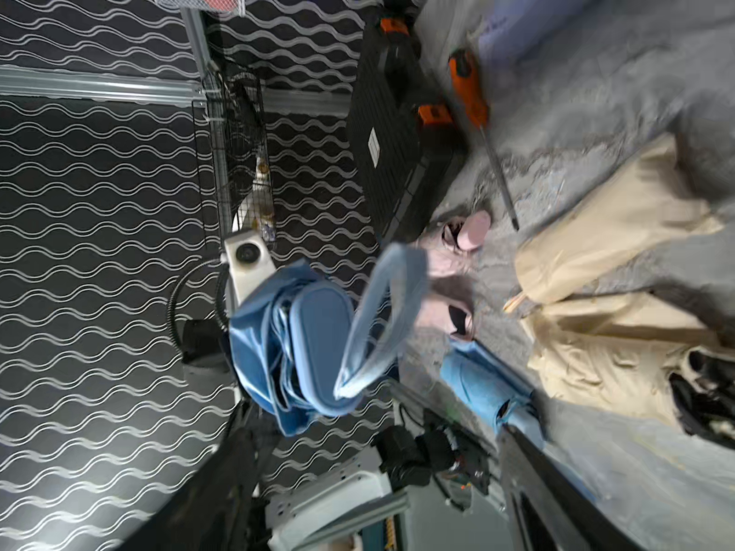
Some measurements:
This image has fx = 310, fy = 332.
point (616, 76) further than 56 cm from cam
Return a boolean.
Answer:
false
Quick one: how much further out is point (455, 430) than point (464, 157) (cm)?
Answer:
11.1 cm
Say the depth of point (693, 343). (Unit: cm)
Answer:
22.5 cm
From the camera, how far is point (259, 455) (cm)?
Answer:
9.3 cm
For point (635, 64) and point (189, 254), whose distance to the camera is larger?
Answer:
point (189, 254)
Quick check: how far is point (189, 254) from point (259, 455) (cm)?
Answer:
75.5 cm
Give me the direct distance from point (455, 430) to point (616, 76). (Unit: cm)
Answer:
53.3 cm
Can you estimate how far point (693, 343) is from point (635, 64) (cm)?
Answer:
21.9 cm
